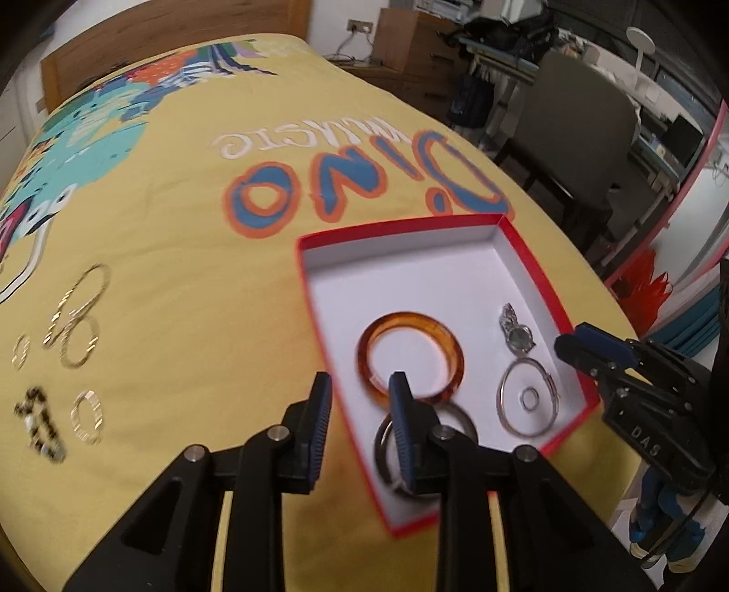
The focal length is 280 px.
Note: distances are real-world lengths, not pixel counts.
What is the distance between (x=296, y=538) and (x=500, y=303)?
0.249 metres

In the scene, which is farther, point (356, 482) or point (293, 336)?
point (293, 336)

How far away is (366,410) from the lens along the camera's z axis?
0.580 feet

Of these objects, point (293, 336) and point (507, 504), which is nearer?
point (507, 504)

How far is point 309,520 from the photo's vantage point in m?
0.132

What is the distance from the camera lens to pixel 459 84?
113.2 centimetres

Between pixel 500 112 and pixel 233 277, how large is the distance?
187.7cm

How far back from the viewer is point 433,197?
0.953ft

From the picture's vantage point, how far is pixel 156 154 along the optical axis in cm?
29.0

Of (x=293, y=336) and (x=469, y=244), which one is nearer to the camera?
(x=293, y=336)

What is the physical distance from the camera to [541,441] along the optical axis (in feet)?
0.582

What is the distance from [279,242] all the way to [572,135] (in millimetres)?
940

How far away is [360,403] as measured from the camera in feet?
0.586

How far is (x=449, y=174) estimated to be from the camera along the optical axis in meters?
0.335

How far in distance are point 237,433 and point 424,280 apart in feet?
0.617

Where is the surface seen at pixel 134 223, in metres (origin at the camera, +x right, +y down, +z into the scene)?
(-0.241, -0.088, 0.215)

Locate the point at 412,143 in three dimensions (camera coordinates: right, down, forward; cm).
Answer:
(7.8, -25.0, 37.0)

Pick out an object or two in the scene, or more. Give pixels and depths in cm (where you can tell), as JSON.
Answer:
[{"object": "silver watch", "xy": [515, 334], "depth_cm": 21.6}, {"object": "thin silver hoop", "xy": [528, 399]}, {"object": "small ring", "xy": [20, 355]}, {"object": "red-rimmed white box", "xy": [538, 269], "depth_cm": 22.1}, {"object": "silver ring", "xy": [86, 415]}, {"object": "amber bangle", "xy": [410, 359]}]
